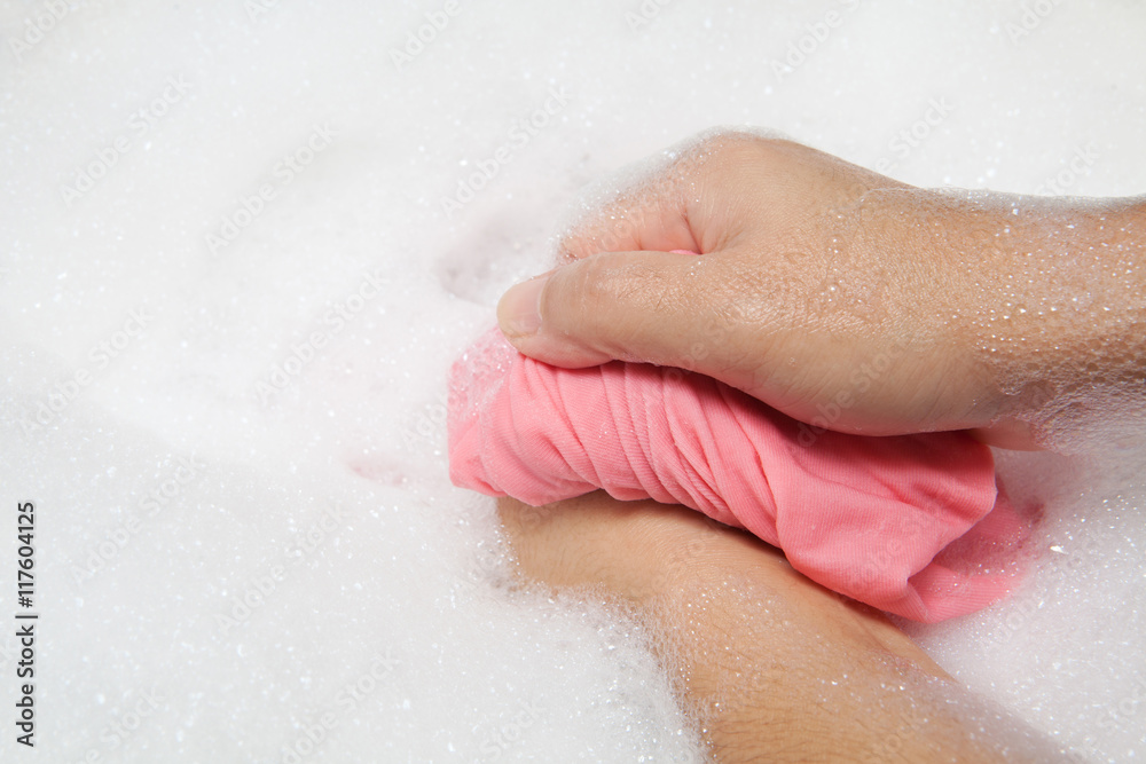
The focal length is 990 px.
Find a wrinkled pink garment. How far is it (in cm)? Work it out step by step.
Pixel: (742, 475)
Opposite edges: (453, 393), (1017, 549)
Span in pixels = sqrt((1017 - 453)**2 + (549 - 393)**2) = 585 px
Actual span ~ 16.5 cm
Distance from the camera = focal length * actual span / span in pixels = 990 * 16.5 / 585 = 27.9 cm
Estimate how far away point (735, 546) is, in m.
0.293
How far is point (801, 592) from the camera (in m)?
0.283
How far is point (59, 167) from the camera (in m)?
0.411
